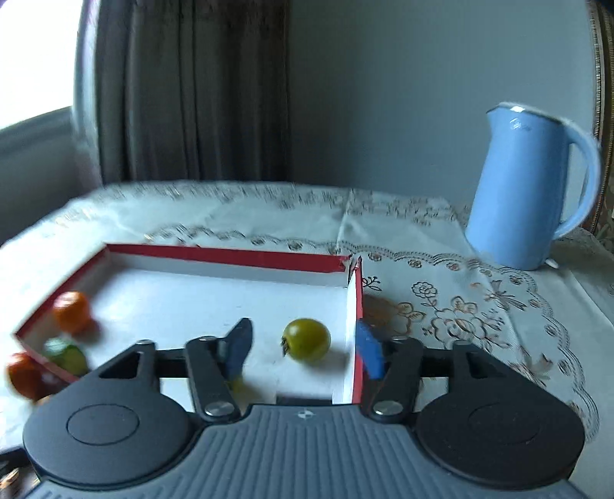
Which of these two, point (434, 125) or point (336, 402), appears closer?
point (336, 402)

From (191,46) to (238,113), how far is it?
15.32 inches

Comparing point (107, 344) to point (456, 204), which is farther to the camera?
point (456, 204)

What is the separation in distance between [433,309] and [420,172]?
89.0 centimetres

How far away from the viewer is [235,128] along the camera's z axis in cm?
109.1

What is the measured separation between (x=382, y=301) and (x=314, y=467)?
259mm

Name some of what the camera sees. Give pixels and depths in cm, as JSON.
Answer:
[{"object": "blue kettle", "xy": [525, 188], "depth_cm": 30.0}]

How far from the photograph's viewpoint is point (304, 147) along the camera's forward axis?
1238 millimetres

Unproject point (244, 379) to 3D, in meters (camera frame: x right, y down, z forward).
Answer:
(-0.047, 0.094, 0.201)

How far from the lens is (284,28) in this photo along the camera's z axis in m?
1.001

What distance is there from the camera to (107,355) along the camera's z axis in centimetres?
20.2

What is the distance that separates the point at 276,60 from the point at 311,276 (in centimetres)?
119.8

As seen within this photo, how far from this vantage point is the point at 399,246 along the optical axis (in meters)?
0.387

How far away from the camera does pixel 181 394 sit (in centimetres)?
18.0

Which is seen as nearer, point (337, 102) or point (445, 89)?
point (445, 89)

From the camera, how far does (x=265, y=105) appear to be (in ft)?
3.733

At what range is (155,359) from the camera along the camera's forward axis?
77mm

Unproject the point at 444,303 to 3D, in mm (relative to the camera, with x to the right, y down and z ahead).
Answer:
(150, 51, 282)
